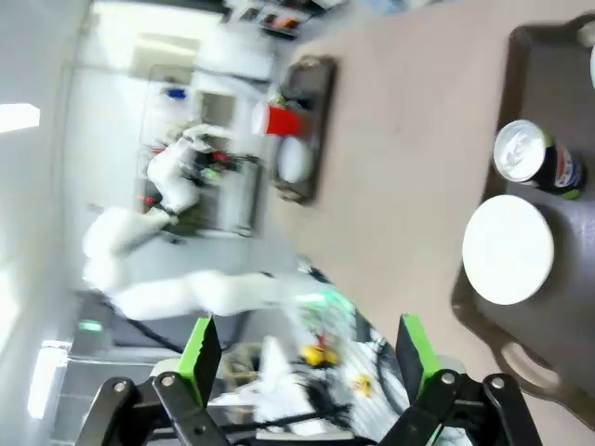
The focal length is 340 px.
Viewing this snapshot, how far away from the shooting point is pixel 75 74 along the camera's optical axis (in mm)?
3397

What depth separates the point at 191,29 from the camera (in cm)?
376.5

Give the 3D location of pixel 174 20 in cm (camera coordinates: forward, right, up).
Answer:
(364.7, -164.4, 277.4)

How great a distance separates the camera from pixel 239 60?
411.8 cm

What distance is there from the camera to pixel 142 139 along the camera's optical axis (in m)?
4.046

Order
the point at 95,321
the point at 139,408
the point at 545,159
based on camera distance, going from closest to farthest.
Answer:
the point at 139,408 < the point at 545,159 < the point at 95,321

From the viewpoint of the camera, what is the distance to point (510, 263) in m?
0.299

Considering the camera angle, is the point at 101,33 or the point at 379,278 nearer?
the point at 379,278

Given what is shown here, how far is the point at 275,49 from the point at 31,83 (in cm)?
313.5

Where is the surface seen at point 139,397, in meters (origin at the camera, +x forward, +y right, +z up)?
(0.092, -0.052, -0.055)

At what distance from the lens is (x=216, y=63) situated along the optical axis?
4.040 meters

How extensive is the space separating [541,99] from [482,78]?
0.349ft

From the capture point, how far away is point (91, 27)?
325.5 centimetres

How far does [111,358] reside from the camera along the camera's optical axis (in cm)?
369.3

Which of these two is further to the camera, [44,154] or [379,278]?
[44,154]

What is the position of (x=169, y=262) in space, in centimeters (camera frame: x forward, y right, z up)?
(470.5, -189.6, -47.8)

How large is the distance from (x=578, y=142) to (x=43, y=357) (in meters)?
4.243

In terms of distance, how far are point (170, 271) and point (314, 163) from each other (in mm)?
4419

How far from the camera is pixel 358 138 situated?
68.4 cm

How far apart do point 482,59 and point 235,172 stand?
446.9 cm

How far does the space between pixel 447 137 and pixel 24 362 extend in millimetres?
3592

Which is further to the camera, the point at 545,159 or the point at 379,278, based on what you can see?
the point at 379,278

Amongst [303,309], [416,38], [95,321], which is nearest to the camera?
[416,38]
